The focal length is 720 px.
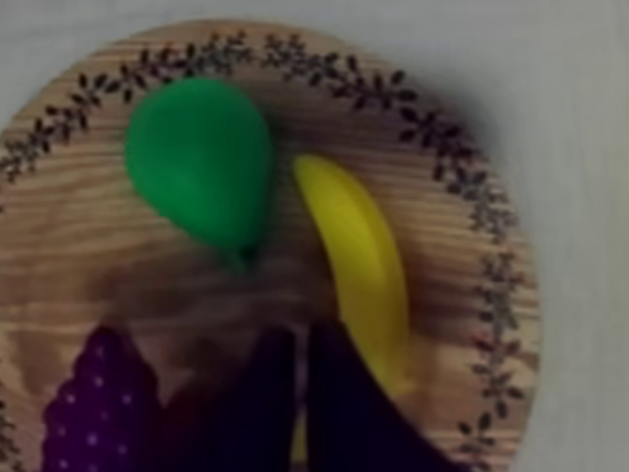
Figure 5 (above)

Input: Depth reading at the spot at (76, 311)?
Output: It's roughly 0.348 meters from the lens.
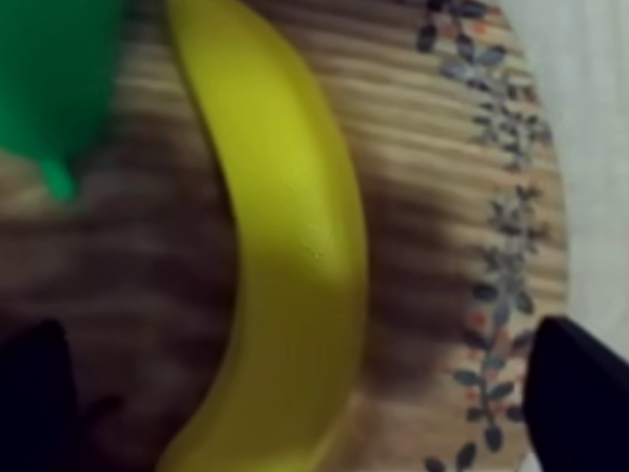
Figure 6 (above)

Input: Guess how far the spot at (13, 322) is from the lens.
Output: Around 0.185 meters.
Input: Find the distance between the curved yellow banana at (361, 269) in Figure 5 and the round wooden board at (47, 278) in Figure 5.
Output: I get 0.162 meters.
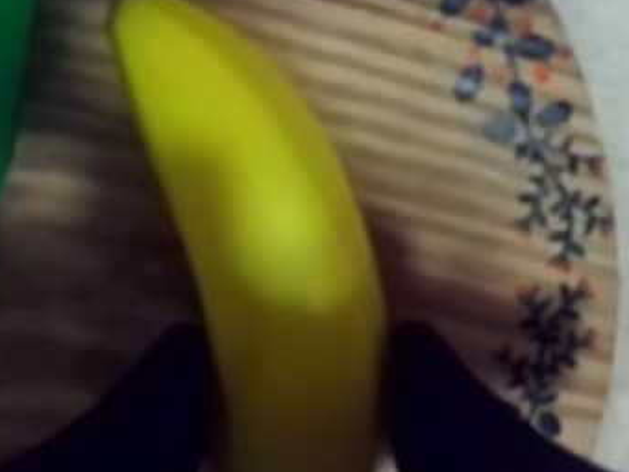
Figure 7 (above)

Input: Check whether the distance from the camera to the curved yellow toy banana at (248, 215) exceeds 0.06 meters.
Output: Yes.
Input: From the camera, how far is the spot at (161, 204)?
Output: Approximately 0.131 meters.
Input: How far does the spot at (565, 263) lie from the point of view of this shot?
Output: Looks like 0.140 meters.
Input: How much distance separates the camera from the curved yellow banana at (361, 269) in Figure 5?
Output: I'd estimate 0.301 meters.
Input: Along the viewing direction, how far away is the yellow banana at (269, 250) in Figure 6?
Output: 0.159 meters.
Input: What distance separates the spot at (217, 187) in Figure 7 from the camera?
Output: The depth is 0.112 meters.
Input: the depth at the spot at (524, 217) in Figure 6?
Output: It's roughly 0.190 meters from the lens.
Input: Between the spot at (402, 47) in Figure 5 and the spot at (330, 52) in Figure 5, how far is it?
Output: Roughly 0.037 meters in a straight line.
